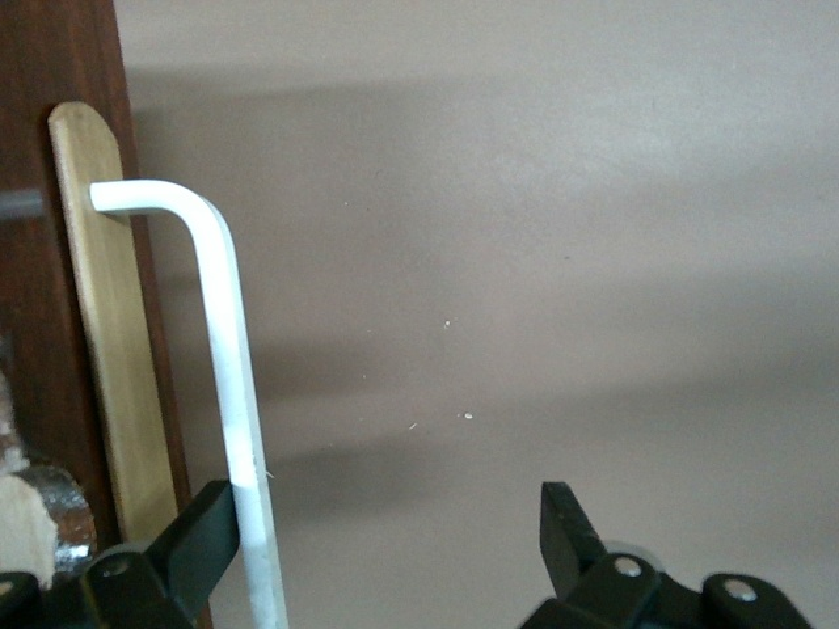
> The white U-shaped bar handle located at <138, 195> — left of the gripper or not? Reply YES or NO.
YES
